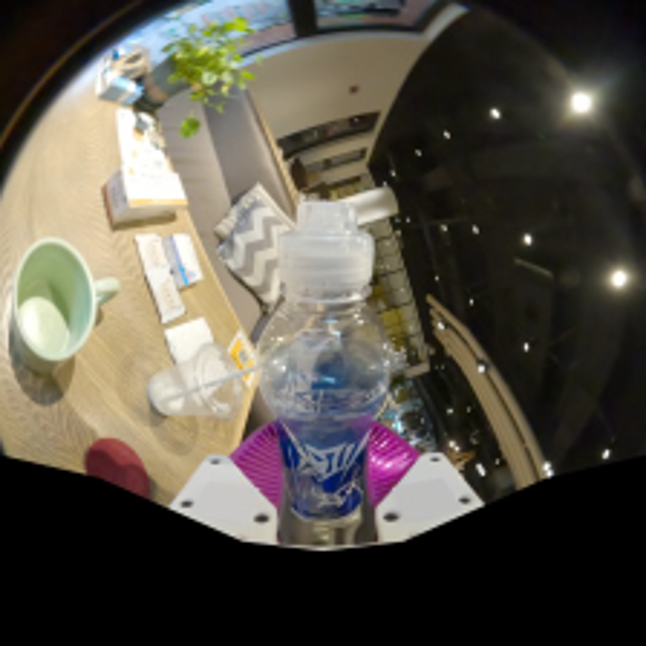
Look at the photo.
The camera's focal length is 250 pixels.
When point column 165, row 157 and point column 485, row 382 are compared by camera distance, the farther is point column 485, row 382.
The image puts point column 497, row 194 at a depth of 2.26 m.
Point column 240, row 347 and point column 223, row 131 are 1.34 m apart.
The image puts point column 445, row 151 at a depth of 2.77 m.
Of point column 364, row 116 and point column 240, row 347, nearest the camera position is point column 240, row 347.
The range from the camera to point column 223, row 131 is 1.06 m.
